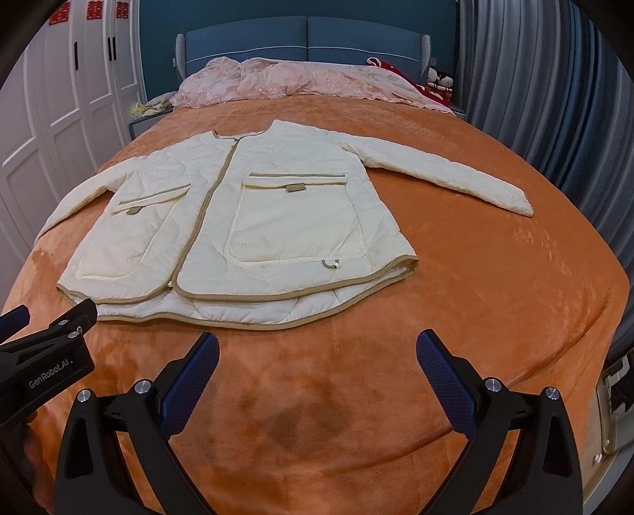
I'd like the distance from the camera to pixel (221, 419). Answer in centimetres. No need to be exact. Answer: 15 centimetres
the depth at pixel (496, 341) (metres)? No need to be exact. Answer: 0.20 metres
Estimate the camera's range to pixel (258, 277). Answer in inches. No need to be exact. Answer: 9 inches
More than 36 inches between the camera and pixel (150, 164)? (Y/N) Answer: N
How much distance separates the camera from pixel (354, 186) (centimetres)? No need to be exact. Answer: 34 centimetres
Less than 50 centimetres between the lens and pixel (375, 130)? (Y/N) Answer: N
